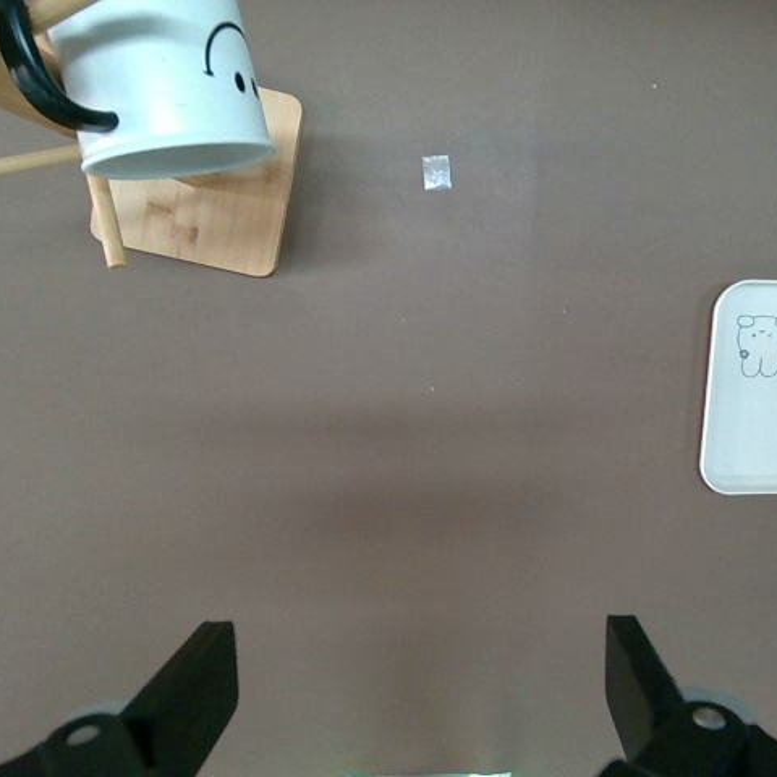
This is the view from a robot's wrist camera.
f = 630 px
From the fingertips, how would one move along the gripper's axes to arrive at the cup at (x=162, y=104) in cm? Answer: Left: 12.7cm, up: 18.3cm and forward: 13.4cm.
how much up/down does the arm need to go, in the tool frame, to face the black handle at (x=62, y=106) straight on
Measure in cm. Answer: Up: 17.6cm.
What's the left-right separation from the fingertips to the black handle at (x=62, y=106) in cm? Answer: Left: 16.1cm.
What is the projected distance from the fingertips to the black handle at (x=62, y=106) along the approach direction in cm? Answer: 11.6cm.
